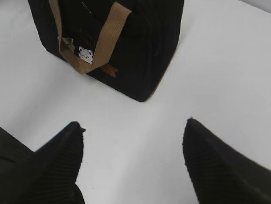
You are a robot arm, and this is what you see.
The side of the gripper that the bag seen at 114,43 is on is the left.
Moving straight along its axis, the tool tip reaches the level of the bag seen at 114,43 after 21 centimetres.
